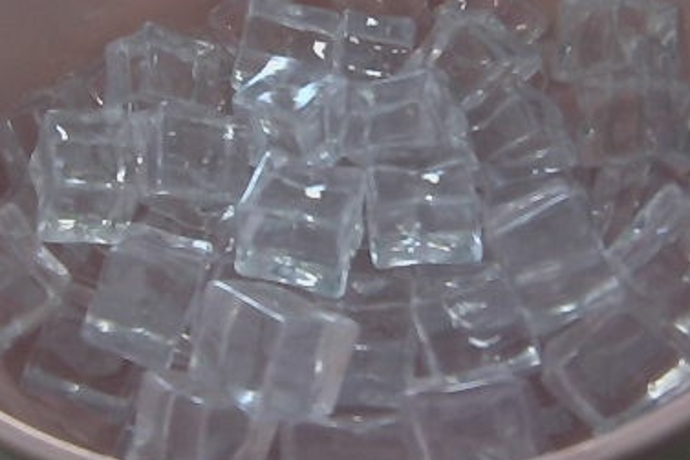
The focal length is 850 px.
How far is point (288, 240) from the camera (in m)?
0.193
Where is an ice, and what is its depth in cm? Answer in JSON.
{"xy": [301, 213], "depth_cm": 19.7}
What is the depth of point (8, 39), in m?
0.232
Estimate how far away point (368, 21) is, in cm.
24.5
